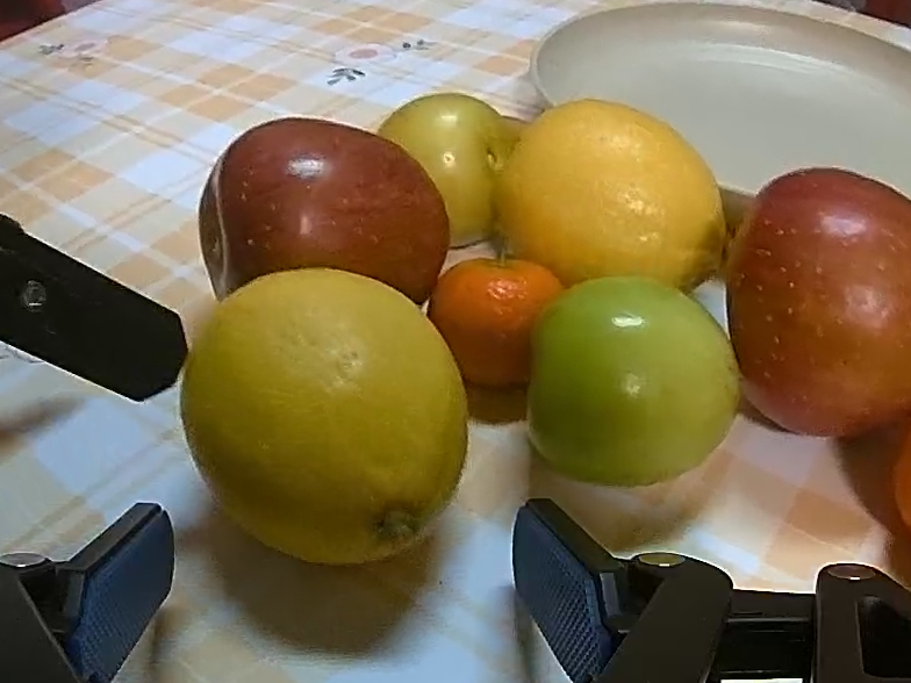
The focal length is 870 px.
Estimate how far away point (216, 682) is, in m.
0.160
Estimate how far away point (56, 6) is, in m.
0.729
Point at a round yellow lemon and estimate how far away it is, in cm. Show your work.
Position in the image: (320, 386)
Opposite edges: (324, 270), (324, 562)
Apparent size = 562 − 270 = 292 px
Physical size ≈ 4.9 cm
Distance = focal length × physical size ÷ apparent size = 870 × 4.9 ÷ 292 = 14.6 cm
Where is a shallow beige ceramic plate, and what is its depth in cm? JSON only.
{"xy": [772, 92], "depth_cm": 33.8}
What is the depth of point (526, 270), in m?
0.210
